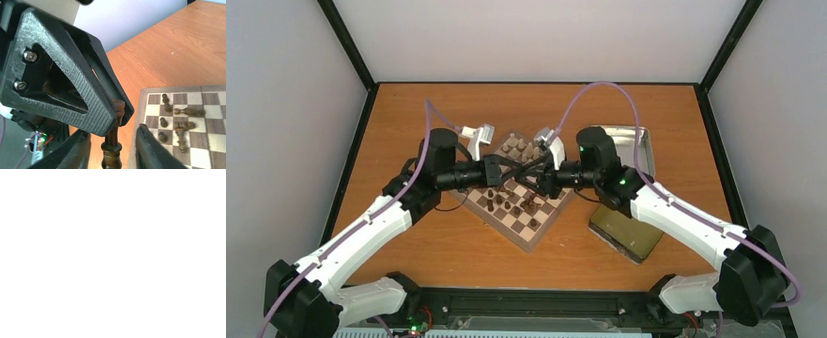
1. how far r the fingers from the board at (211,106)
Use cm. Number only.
27.5
